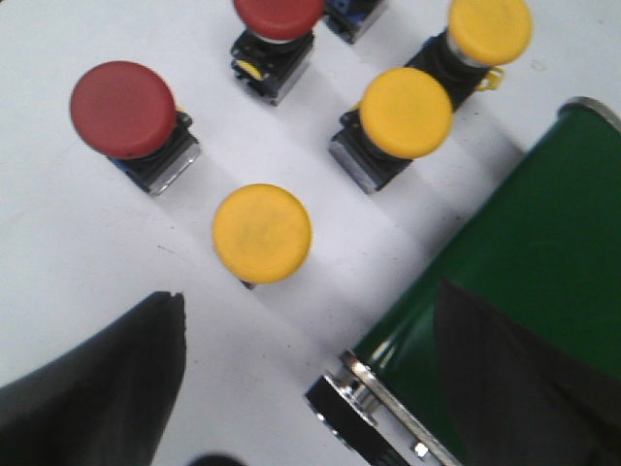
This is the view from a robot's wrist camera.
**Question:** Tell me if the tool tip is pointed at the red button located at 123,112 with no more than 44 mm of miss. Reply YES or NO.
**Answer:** NO

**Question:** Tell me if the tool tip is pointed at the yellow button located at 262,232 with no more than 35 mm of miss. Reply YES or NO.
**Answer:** YES

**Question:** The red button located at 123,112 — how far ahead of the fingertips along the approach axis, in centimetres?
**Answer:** 8.7

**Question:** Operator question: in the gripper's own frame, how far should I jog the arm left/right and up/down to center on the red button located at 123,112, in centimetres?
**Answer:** left by 6.9, up by 4.4

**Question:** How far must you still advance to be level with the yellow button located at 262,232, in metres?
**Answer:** 0.069

